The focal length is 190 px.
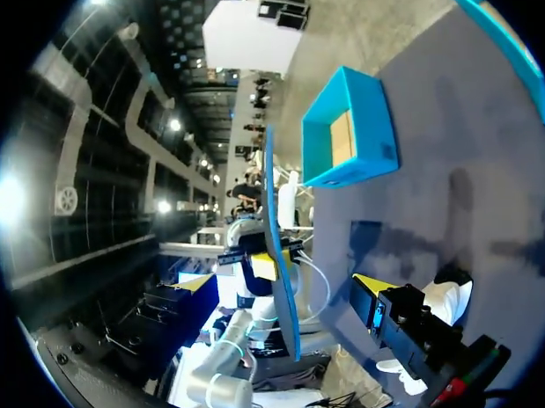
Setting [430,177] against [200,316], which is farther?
[430,177]

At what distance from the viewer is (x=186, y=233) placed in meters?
7.033

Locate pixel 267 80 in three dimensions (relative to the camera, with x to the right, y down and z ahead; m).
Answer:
(-0.283, -4.741, 5.968)

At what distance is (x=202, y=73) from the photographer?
5.478 m

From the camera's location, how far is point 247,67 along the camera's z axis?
4.822 m

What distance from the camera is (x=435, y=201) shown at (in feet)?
0.898

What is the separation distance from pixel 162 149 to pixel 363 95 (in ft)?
23.726

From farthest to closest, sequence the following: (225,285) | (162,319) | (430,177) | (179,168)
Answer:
(179,168) → (225,285) → (430,177) → (162,319)

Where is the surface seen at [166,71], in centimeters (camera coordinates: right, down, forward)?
(-410.5, -502.4, 482.2)

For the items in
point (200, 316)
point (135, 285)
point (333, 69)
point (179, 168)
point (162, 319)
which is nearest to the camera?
point (162, 319)

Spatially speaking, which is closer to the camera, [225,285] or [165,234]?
[225,285]

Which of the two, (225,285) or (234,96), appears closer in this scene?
(225,285)

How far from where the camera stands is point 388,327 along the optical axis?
2.25 inches

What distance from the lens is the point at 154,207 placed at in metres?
5.773

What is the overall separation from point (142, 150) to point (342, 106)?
6.499 metres

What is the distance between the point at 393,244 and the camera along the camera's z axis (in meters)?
0.396

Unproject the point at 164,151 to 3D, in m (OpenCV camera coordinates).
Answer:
(-4.133, -1.999, 5.987)

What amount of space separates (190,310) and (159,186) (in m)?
7.273

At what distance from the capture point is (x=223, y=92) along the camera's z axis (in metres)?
6.464

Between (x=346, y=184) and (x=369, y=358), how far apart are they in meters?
0.615

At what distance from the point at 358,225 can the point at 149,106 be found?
7.032 m

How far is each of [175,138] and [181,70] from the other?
111.81 inches

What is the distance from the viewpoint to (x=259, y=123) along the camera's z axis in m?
7.047
